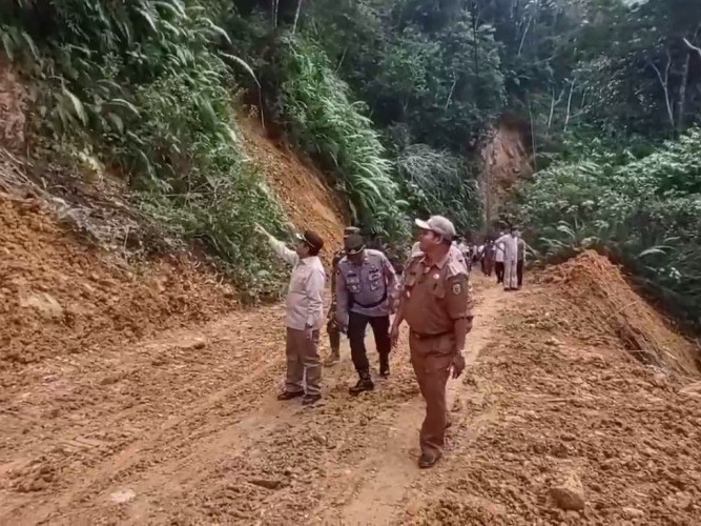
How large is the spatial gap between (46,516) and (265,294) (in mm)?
6034

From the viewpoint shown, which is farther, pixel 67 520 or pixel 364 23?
pixel 364 23

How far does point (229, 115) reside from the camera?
39.6 feet

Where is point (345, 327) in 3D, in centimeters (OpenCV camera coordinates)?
(-5, 61, 586)

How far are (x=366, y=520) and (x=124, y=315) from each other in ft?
14.1

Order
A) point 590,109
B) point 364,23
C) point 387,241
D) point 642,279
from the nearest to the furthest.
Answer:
point 642,279 → point 387,241 → point 364,23 → point 590,109

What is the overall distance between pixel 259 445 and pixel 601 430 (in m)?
2.69

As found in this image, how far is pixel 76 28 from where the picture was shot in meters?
8.81

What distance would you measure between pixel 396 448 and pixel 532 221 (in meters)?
15.3

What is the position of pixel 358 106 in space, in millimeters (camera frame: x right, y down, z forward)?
(264, -4928, 19457)

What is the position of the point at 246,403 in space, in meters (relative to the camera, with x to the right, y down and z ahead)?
(-0.94, 1.26, 5.54)

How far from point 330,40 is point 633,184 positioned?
9772 mm

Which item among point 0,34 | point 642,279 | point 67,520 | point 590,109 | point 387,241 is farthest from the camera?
point 590,109

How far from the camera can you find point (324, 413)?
5279 millimetres

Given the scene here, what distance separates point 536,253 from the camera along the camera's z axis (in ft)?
56.0

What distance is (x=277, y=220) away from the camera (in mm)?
11246

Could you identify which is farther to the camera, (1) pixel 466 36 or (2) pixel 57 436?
(1) pixel 466 36

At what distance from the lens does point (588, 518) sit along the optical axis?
3.71 m

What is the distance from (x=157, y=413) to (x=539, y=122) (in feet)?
84.6

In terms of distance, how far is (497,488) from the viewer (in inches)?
157

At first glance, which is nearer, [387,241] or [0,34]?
[0,34]

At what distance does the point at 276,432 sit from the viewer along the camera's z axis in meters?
4.86

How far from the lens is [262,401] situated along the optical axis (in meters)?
5.60
